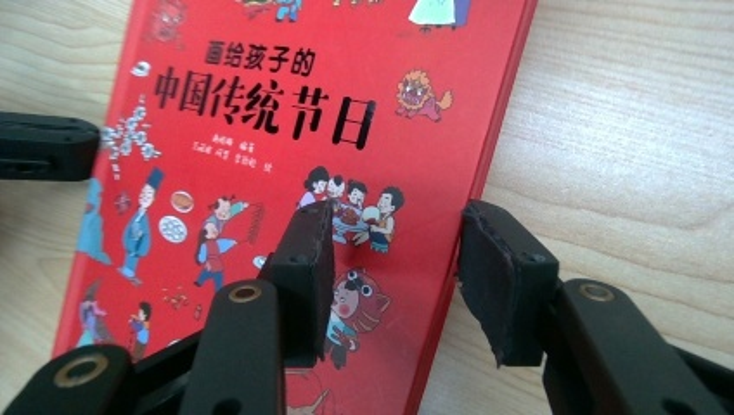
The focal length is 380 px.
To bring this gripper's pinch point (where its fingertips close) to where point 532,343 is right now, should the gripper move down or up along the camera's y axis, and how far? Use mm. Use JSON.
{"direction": "down", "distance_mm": 20}

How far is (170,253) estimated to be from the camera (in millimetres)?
157

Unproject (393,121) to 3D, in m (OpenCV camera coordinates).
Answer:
(0.008, -0.025, 0.108)

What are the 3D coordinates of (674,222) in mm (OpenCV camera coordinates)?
(98, 5, 119)

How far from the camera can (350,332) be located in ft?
0.341

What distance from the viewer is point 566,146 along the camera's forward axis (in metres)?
0.129

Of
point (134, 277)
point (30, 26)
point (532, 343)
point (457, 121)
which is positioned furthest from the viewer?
point (30, 26)

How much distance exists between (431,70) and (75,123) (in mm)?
180

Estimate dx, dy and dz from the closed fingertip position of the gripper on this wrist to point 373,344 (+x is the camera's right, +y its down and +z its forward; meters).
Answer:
(-0.007, 0.030, -0.011)

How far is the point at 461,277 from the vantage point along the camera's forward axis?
95 mm

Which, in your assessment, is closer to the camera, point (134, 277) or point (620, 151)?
point (620, 151)

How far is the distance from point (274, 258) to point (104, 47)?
198 mm

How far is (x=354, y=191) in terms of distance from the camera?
0.361 ft

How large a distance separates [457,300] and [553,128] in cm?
7.0

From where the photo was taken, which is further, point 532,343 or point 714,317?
point 714,317

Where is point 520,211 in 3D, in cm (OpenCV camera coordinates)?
(5.5, 0.2, 13.3)

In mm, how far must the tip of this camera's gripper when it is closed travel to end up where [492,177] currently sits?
48

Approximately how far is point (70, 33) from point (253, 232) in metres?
0.178

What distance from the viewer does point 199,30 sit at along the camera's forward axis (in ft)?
0.524

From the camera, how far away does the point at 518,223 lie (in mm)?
82

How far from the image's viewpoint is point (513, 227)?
0.265ft

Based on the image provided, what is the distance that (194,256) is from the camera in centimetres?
14.8

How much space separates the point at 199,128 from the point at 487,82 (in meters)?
0.112

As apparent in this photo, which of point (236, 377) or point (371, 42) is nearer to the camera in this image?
point (236, 377)

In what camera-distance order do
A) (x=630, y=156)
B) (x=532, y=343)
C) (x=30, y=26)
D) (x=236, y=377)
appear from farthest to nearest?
1. (x=30, y=26)
2. (x=630, y=156)
3. (x=532, y=343)
4. (x=236, y=377)

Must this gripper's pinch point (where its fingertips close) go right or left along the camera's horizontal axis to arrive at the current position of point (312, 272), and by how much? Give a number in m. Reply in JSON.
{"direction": "left", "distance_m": 0.019}

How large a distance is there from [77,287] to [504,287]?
0.650ft
